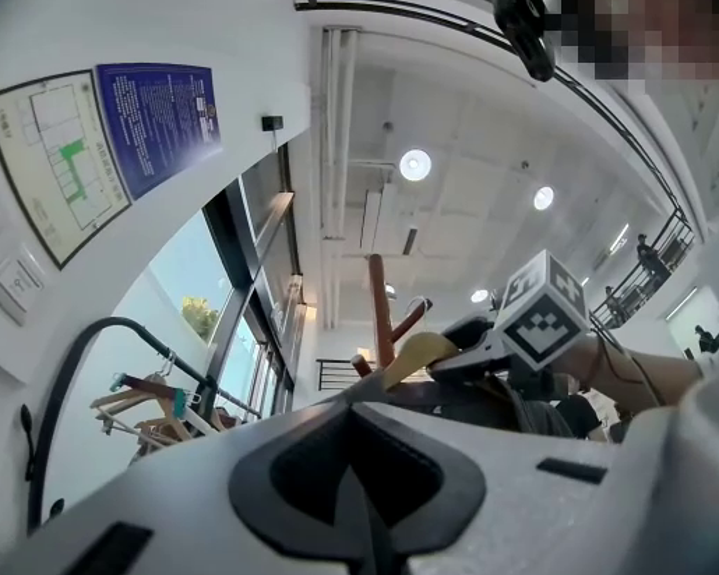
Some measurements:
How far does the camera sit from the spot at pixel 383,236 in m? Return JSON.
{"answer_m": 4.42}
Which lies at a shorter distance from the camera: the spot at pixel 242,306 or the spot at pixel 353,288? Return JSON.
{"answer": "spot at pixel 242,306"}
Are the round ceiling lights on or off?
Switched on
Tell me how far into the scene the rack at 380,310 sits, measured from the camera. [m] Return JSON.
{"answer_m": 0.38}
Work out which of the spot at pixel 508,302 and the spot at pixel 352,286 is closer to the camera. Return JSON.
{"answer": "spot at pixel 508,302"}
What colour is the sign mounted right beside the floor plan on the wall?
The sign beside the floor plan is dark blue.
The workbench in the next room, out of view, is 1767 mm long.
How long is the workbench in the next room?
The workbench in the next room is 1767 mm long.
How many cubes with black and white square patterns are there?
One cube
